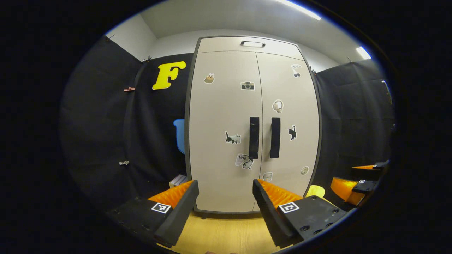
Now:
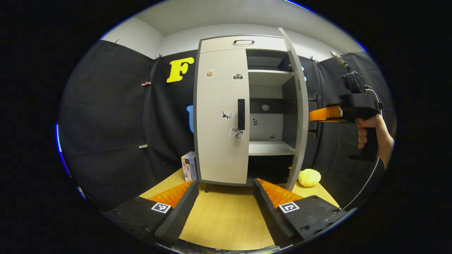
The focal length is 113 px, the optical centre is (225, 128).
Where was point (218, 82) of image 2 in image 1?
[220, 91]
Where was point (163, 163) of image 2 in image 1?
[148, 182]
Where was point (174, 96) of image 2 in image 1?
[160, 107]
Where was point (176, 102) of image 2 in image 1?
[161, 114]
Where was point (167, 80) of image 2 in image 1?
[153, 87]
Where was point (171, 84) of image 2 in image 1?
[157, 92]
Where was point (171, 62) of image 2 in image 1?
[160, 66]
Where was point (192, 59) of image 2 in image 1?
[184, 63]
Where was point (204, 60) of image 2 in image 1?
[203, 62]
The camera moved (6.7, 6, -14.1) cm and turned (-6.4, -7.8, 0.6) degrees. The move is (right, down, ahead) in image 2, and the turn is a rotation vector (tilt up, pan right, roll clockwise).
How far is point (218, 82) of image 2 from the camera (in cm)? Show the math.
Match in image 1: (220, 91)
Lens distortion: too large to triangulate
Depth ≈ 50.4 cm
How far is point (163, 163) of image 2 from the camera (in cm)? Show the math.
Match in image 1: (148, 182)
Lens distortion: too large to triangulate
Depth ≈ 103.7 cm
